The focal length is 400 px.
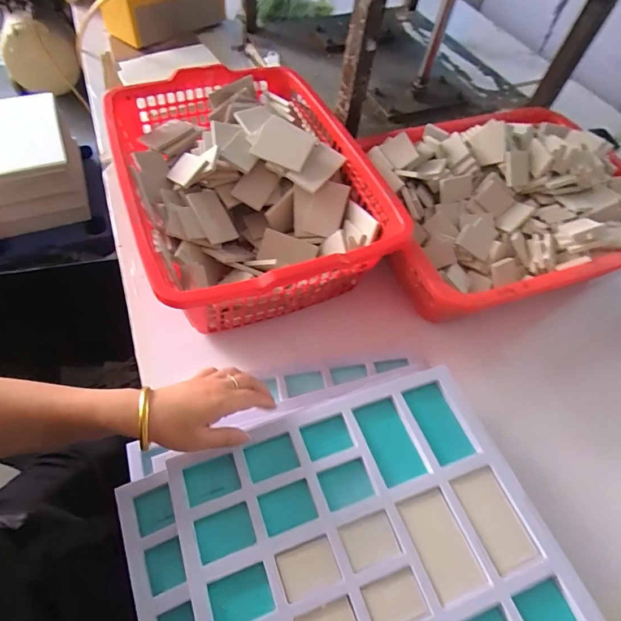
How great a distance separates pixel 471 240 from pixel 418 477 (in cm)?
37.8

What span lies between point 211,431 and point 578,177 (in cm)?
63.7

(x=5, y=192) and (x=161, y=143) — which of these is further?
(x=5, y=192)

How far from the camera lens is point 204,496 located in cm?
41.5

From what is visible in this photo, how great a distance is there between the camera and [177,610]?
37.1 centimetres

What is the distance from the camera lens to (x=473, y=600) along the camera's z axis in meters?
0.397

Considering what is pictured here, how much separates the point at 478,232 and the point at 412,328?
185 mm

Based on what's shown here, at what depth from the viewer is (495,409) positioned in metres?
0.608

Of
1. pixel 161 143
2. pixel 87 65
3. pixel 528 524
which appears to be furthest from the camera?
pixel 87 65

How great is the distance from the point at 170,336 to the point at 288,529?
1.307 feet

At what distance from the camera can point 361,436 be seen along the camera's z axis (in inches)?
18.40

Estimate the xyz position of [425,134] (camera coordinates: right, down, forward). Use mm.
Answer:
(198, -307, 707)

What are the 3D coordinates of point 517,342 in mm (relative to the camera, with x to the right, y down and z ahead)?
(320, 48, 663)

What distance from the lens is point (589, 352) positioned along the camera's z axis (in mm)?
663

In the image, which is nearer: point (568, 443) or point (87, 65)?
point (568, 443)

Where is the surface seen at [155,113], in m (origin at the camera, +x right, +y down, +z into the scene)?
(-0.290, -0.368, 0.713)

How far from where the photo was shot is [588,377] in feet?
2.100

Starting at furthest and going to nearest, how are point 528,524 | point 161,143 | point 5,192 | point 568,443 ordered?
1. point 5,192
2. point 161,143
3. point 568,443
4. point 528,524

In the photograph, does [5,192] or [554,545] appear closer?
[554,545]

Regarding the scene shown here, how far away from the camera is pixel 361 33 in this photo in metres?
0.562

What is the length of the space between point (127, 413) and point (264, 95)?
63.2 cm

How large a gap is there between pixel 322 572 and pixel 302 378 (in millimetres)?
235

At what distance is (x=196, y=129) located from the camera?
2.318 feet
